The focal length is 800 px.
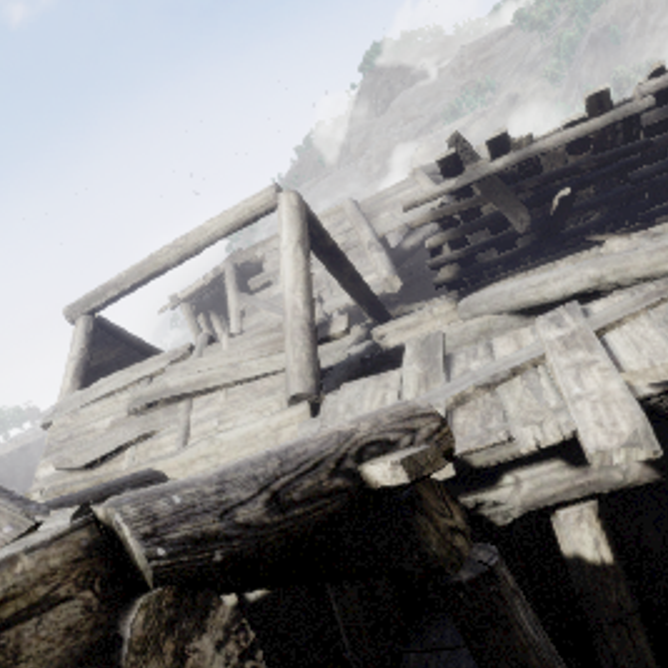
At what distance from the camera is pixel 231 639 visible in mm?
2729

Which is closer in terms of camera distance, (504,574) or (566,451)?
(504,574)

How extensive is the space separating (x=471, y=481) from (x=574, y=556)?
107 cm

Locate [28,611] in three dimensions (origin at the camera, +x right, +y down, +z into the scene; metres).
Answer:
(-0.94, 0.86, 2.30)

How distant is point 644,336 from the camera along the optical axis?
8221mm

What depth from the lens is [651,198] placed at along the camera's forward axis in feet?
55.1

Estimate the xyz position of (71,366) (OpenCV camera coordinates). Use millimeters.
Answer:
(-4875, 614, 14100)

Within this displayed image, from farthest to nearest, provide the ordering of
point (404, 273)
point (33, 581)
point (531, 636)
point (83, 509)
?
point (404, 273)
point (531, 636)
point (83, 509)
point (33, 581)

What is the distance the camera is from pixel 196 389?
11428 millimetres

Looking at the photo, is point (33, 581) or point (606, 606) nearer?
point (33, 581)

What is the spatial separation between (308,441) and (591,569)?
4728 mm

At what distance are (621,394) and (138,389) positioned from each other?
749 cm

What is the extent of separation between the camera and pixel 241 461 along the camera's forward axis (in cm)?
340

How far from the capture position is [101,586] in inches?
99.1

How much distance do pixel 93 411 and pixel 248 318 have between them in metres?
12.3

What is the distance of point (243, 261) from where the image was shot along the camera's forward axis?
92.9 feet

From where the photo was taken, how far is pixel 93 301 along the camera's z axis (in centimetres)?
1531

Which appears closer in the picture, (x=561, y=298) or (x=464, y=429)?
(x=464, y=429)

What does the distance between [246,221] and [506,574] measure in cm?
1061

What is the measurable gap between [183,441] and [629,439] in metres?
6.08

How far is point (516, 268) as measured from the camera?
58.5 ft

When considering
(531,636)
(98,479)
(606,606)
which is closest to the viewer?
(531,636)

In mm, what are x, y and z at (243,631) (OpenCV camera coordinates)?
(-331, 1060, 2783)
